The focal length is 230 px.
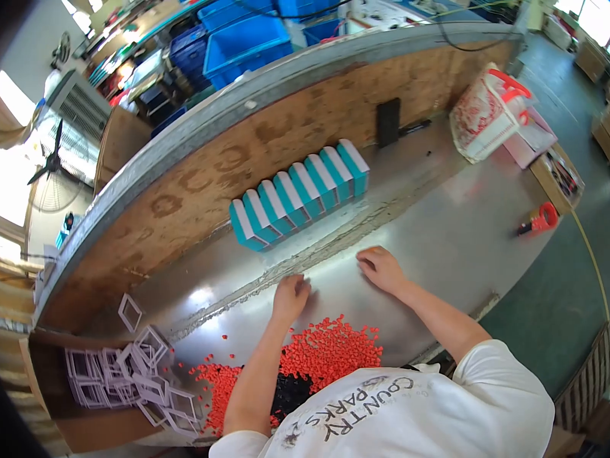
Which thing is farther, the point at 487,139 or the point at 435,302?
the point at 487,139

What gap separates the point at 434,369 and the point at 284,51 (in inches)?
61.60

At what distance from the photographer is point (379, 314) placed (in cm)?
75.8

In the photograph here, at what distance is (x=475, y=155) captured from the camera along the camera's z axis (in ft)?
1.813

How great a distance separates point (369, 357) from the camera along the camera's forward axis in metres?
0.486

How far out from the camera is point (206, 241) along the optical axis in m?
0.698

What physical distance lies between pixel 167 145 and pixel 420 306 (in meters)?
0.562

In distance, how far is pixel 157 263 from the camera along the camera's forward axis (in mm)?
646

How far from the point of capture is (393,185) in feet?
2.056

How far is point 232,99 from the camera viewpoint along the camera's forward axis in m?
0.340

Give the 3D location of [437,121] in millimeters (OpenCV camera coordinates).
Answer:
(443, -365, 637)

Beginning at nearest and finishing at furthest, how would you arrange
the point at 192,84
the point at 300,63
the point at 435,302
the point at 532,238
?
the point at 300,63 < the point at 435,302 < the point at 532,238 < the point at 192,84

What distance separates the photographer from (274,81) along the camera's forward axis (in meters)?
0.333

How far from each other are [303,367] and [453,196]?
0.613 meters

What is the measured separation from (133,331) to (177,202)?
0.592m

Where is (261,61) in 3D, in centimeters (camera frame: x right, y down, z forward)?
(-26.8, -94.0, 105.9)

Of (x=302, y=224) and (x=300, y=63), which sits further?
(x=302, y=224)

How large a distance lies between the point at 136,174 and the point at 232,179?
23.6 centimetres

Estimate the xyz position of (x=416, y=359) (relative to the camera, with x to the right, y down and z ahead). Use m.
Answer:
(0.263, 0.322, 0.457)

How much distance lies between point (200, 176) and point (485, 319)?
1.492 metres

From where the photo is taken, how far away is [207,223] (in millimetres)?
623

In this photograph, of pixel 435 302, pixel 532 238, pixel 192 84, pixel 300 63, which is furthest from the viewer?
pixel 192 84

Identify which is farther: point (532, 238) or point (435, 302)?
point (532, 238)
